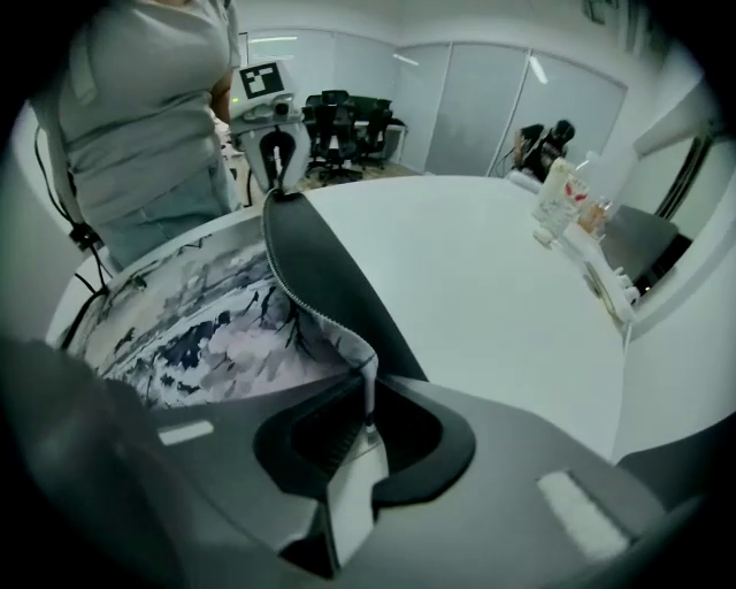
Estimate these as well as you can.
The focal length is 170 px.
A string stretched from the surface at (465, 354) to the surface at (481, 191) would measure 49.2 cm.
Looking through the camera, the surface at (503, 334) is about 14.3 cm away.
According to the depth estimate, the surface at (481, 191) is 40.4 cm from the camera.
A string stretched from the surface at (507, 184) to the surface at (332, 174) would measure 243.9 cm.
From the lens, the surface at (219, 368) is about 9.9 cm away.
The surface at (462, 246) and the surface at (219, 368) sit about 29.7 cm from each other.
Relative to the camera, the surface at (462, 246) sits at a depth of 22.1 cm.
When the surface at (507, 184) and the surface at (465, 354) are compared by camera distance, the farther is the surface at (507, 184).
